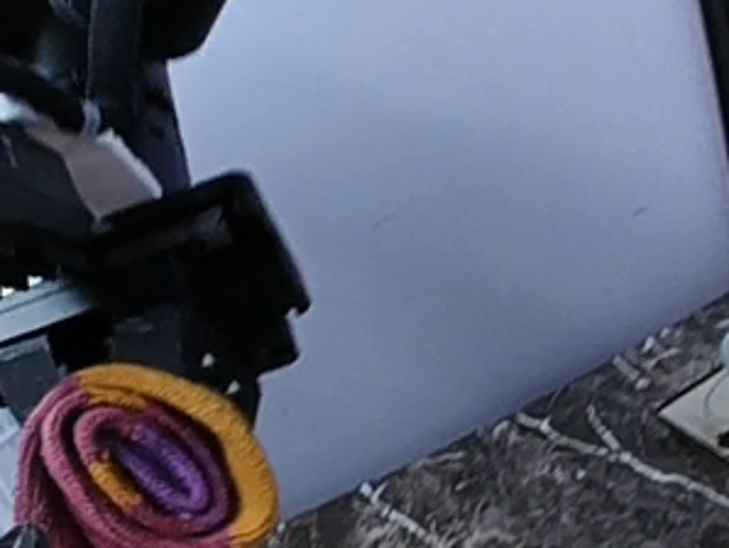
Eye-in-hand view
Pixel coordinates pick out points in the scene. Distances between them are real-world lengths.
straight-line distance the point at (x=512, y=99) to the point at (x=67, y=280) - 63cm
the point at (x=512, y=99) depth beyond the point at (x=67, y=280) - 57cm
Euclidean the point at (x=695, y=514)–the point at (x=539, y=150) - 38cm
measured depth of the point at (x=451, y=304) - 80cm
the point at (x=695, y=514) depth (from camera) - 58cm
